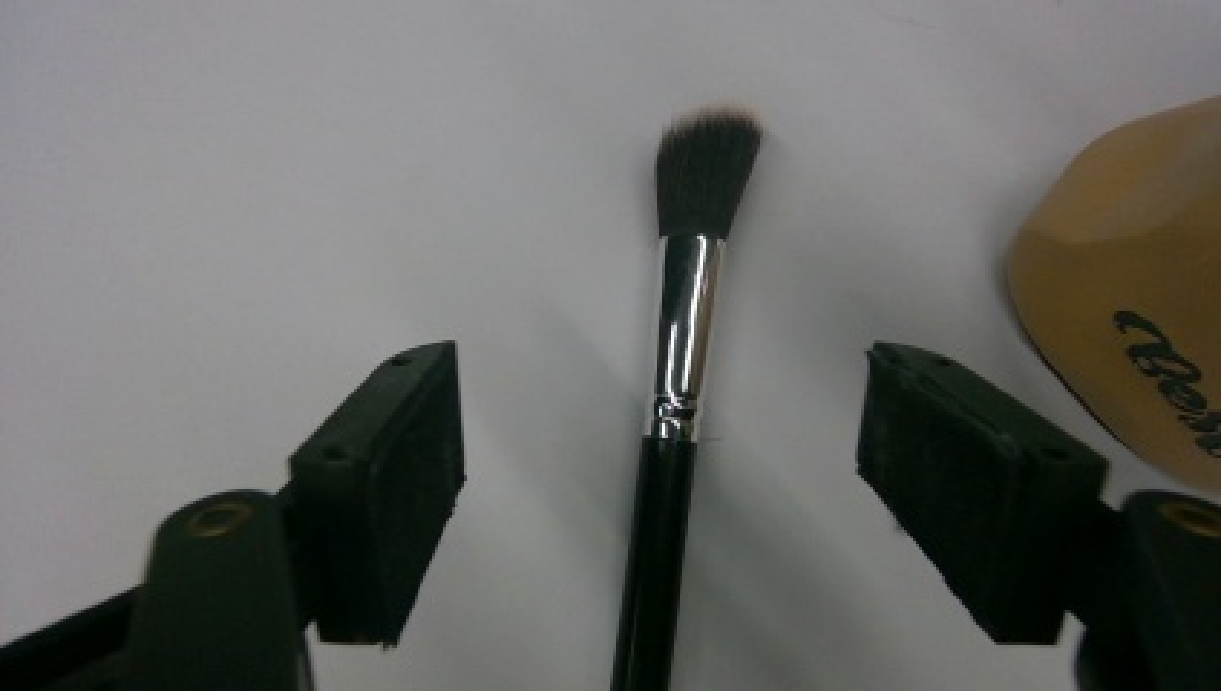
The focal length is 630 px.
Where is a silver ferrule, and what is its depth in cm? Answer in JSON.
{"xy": [692, 251], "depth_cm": 14.0}
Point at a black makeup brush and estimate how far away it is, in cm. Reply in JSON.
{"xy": [709, 145], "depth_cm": 14.0}
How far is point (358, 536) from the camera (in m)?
0.07
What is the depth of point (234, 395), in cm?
15.0
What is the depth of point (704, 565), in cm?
13.8
